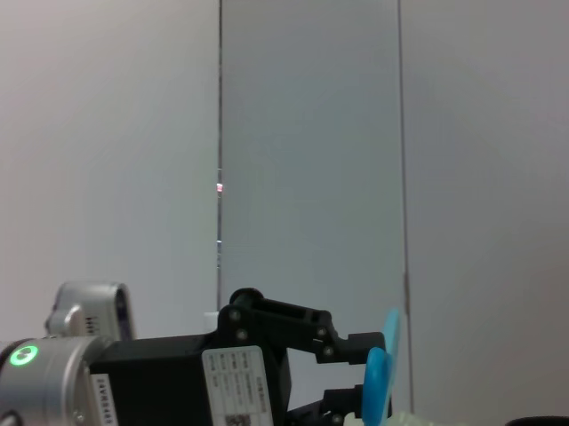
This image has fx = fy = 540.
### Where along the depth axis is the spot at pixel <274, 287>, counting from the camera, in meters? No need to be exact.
0.81 meters.

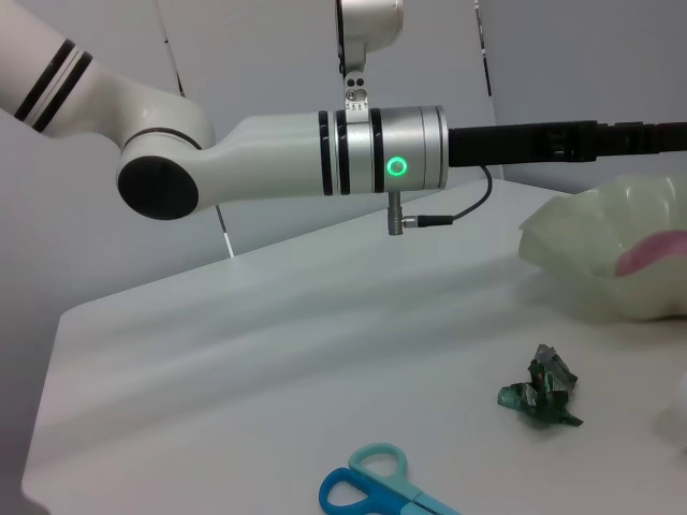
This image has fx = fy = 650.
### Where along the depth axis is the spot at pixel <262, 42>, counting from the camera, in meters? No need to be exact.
0.80 meters.

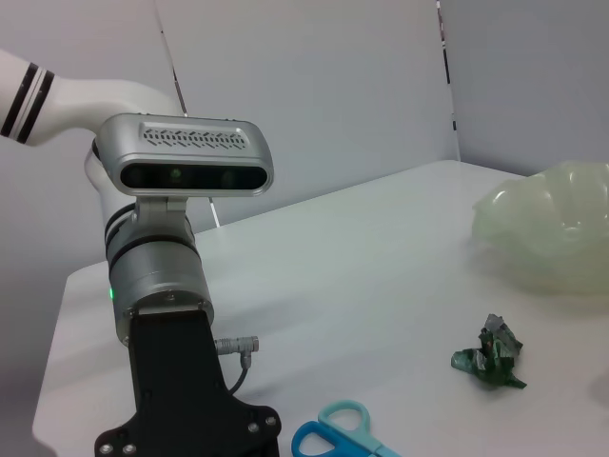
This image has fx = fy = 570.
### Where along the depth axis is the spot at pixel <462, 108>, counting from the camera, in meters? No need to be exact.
0.88 meters.

